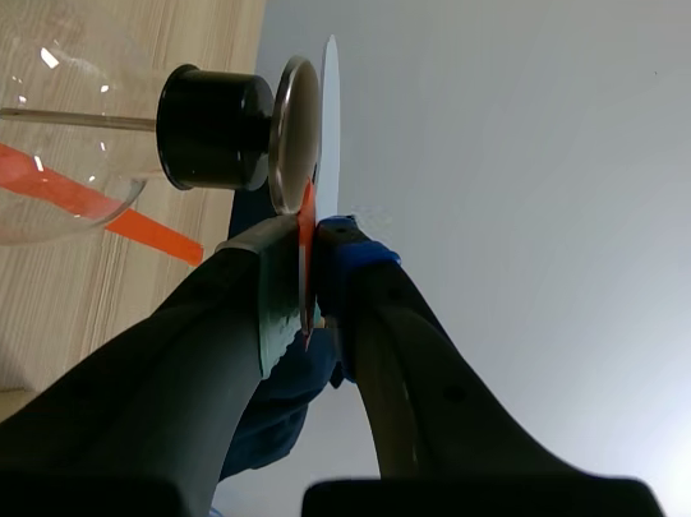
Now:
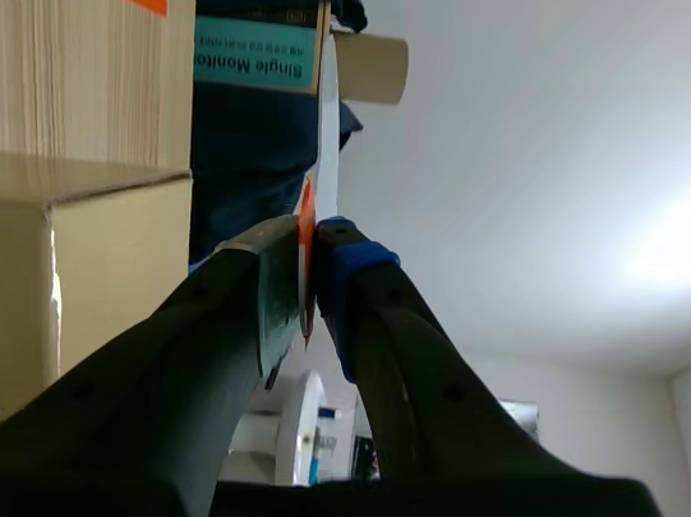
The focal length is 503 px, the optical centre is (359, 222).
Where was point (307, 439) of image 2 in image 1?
out of view
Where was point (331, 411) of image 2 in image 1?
out of view
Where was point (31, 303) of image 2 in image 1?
out of view
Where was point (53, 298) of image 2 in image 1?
out of view
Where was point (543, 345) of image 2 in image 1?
out of view
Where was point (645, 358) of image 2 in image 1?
out of view
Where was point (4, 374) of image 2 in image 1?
out of view
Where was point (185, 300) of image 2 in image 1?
on the gripper
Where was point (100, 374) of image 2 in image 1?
on the gripper
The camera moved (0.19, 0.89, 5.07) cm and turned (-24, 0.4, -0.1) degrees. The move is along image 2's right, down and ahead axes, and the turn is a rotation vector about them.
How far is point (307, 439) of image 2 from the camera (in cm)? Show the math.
Same point in image 1: out of view, so can't triangulate
Estimated depth ≈ 224.8 cm
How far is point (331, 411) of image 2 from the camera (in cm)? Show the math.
Same point in image 1: out of view, so can't triangulate
Estimated depth ≈ 251.4 cm
